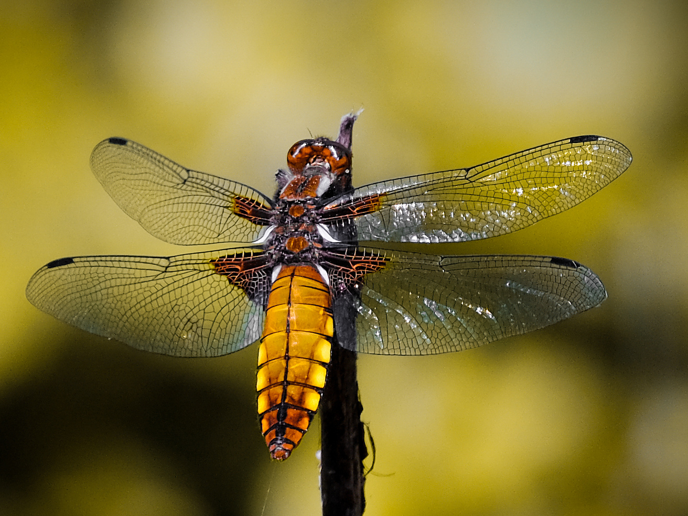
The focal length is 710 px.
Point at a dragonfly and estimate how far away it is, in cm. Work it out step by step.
Position in the image: (328, 265)
Edges: (27, 290), (625, 168)
Apparent span = √((625 - 27)² + (290 - 168)²) = 610 px
Real span ≈ 7.4 cm
Distance = focal length · real span / apparent span = 710 · 7.4 / 610 = 8.6 cm
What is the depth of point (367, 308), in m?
0.085
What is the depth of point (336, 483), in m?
0.077
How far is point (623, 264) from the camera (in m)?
0.125
